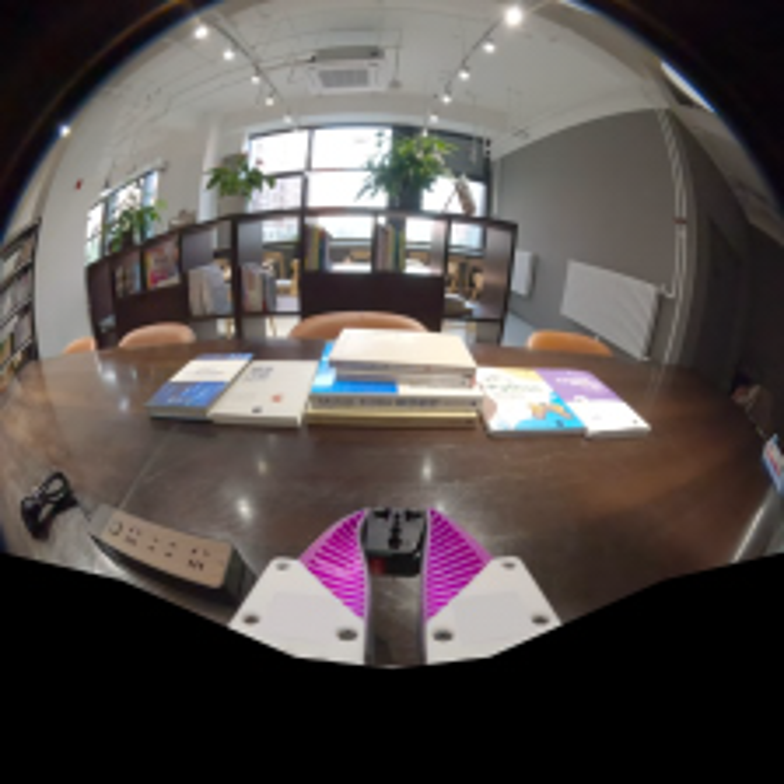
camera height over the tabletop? 0.277 m
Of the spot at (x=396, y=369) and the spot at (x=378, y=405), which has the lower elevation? the spot at (x=378, y=405)
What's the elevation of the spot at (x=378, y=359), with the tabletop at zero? 0.086 m
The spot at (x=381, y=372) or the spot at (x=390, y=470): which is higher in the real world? the spot at (x=381, y=372)
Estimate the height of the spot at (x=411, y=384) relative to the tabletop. 0.051 m
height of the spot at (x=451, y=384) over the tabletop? 0.055 m
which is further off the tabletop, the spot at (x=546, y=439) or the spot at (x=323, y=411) the spot at (x=323, y=411)
